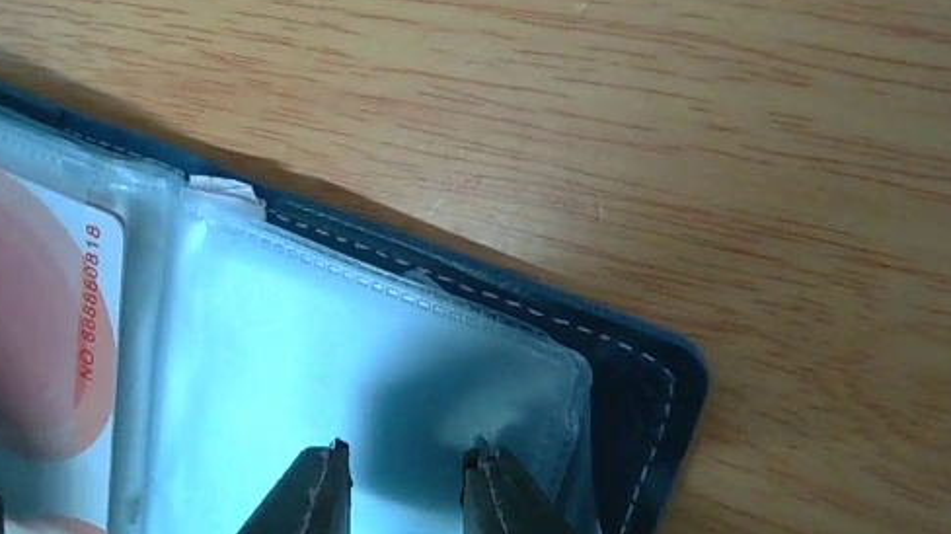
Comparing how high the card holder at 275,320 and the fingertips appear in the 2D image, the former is higher.
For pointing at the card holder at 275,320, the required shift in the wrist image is up.
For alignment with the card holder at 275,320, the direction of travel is left.
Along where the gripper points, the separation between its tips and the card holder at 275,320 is 1.6cm.
